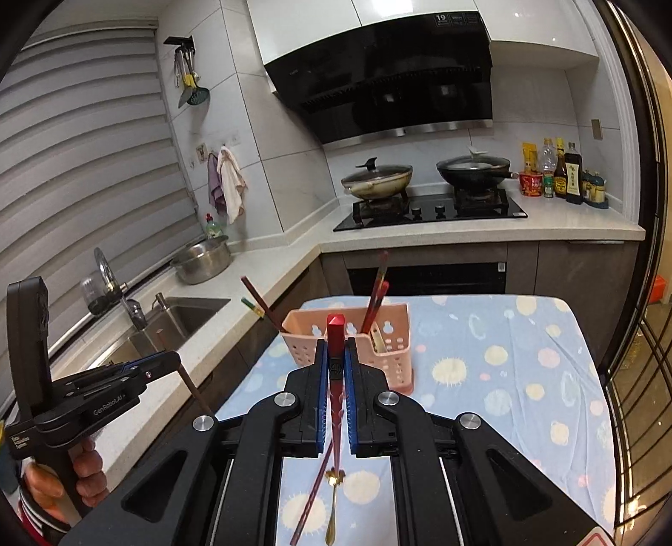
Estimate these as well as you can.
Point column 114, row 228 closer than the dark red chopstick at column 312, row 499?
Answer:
no
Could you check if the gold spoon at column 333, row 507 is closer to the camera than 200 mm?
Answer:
no
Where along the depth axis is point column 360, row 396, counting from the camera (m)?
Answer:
0.078 m
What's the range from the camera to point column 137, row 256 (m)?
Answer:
0.860 m
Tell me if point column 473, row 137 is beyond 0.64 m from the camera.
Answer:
yes
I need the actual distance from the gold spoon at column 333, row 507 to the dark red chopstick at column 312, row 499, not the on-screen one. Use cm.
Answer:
3.2 cm
